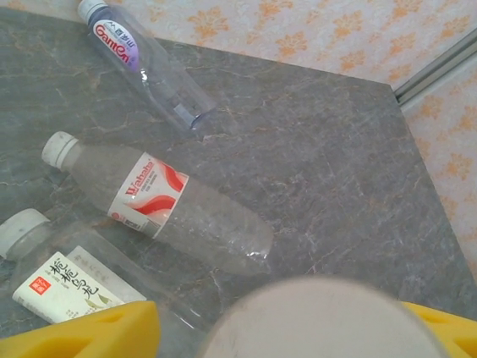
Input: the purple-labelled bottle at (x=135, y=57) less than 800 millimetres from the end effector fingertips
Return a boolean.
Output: True
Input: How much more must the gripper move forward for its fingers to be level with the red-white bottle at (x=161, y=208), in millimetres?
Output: About 190 millimetres
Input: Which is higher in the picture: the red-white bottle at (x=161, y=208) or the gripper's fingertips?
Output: The red-white bottle at (x=161, y=208)
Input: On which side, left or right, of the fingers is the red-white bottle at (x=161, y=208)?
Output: Left
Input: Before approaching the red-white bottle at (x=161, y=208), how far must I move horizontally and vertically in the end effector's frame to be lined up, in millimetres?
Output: Left: 98 millimetres, down: 69 millimetres
